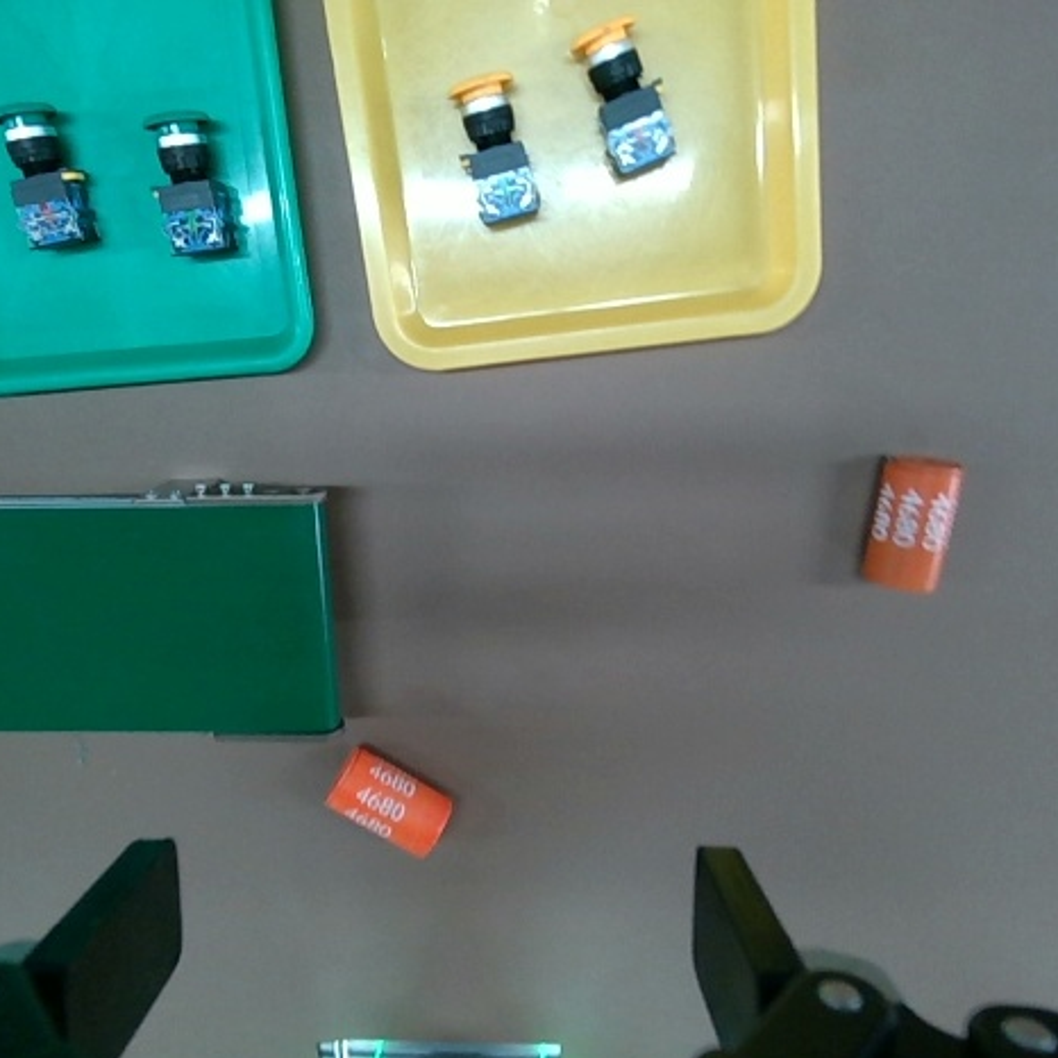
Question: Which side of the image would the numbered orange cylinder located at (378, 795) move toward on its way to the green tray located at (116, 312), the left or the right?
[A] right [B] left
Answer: B

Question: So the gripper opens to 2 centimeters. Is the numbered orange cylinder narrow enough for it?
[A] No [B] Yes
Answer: A

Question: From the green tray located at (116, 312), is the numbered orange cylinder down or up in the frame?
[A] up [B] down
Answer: B

